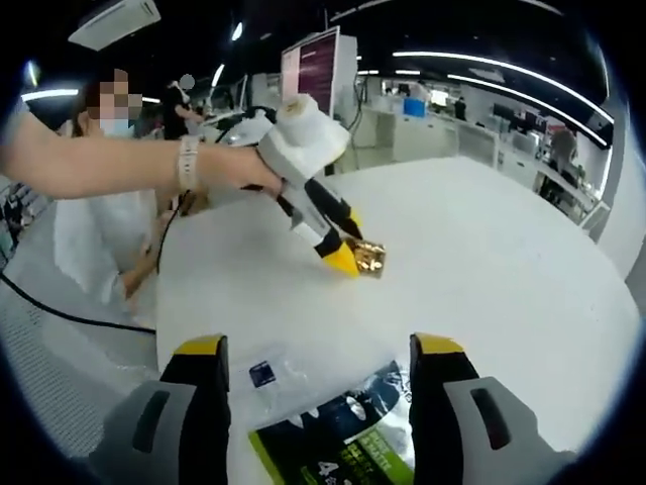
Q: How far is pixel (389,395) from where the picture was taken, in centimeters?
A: 14.3 centimeters
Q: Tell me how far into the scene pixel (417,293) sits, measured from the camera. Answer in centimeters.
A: 23.3 centimeters
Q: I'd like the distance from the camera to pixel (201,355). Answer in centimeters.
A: 8.0 centimeters
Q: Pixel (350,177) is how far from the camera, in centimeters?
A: 51.1 centimeters
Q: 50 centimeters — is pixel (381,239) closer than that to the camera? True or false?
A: true
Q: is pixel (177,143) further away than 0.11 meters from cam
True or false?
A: true
